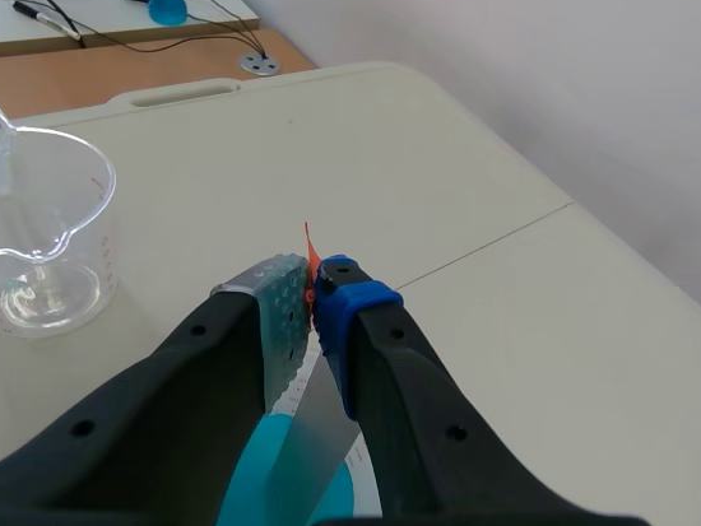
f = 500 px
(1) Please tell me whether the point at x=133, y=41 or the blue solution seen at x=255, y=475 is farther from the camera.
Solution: point at x=133, y=41
